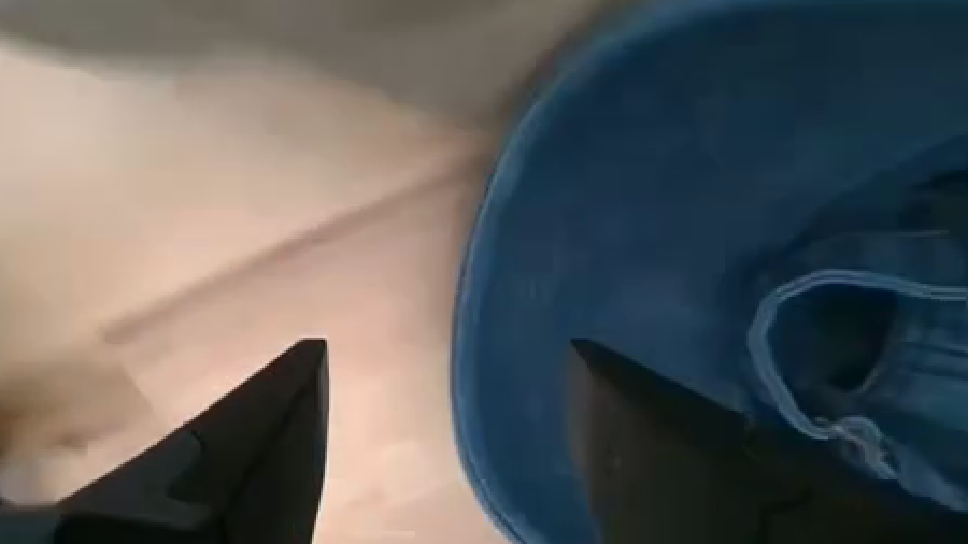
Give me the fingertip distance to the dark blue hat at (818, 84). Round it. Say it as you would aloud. four inches
